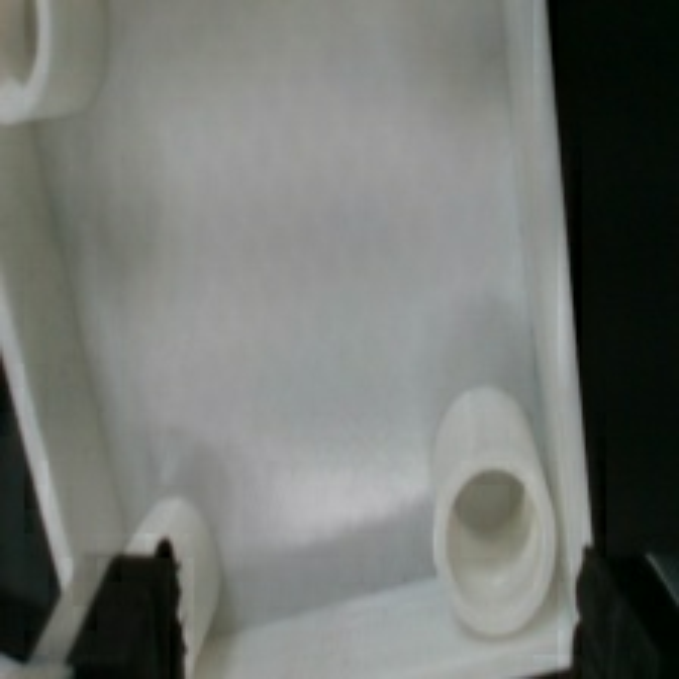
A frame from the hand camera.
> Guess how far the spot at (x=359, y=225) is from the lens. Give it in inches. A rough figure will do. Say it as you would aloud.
Six inches.
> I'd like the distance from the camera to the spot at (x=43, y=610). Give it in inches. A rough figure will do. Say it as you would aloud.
Eight inches.
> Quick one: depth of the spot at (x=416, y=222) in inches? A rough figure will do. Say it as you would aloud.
Six inches.
